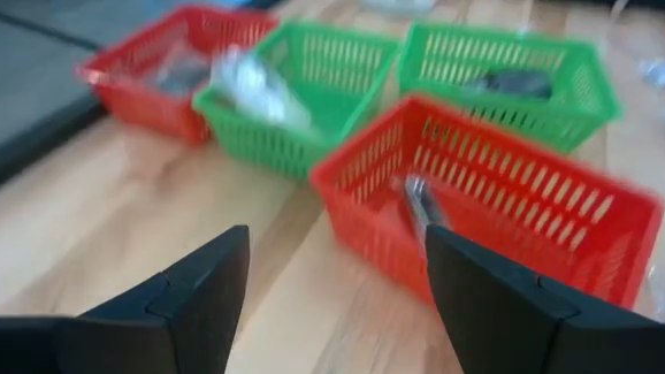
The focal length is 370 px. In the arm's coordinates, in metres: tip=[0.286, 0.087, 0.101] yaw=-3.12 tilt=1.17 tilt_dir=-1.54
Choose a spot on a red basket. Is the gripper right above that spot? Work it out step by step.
Red basket: pixel (564, 220)
Spot straight below the gripper: below the picture
Gap right in the picture ~ 0.144 m
Gap up in the picture ~ 0.080 m
Picture right, in the arm's axes = (cos(yaw), sin(yaw)) = (cos(-3.12), sin(-3.12)) = (-1.000, -0.022)
Picture up, in the arm's axes = (-sin(yaw), cos(yaw)) = (0.022, -1.000)
Move = gap right * picture right + gap up * picture up = 0.144 * (-1.000, -0.022) + 0.080 * (0.022, -1.000) = (-0.142, -0.083) m
Goal = tip + move = (0.286, 0.087) + (-0.142, -0.083) = (0.144, 0.004) m
Distance to move = sqrt((-0.142)**2 + (-0.083)**2) = 0.164 m
Lined up (within 0.02 m)? 0.164 >= 0.02, so no
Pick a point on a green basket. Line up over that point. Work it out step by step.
Green basket: pixel (451, 53)
Spot straight below the gripper: below the picture
Gap right in the picture ~ 0.123 m
Gap up in the picture ~ 0.269 m
Picture right, in the arm's axes = (cos(yaw), sin(yaw)) = (cos(-3.12), sin(-3.12)) = (-1.000, -0.022)
Picture up, in the arm's axes = (-sin(yaw), cos(yaw)) = (0.022, -1.000)
Move = gap right * picture right + gap up * picture up = 0.123 * (-1.000, -0.022) + 0.269 * (0.022, -1.000) = (-0.117, -0.272) m
Goal = tip + move = (0.286, 0.087) + (-0.117, -0.272) = (0.169, -0.185) m
Distance to move = sqrt((-0.117)**2 + (-0.272)**2) = 0.296 m
Lined up already (within 0.02 m)? 0.296 >= 0.02, so no
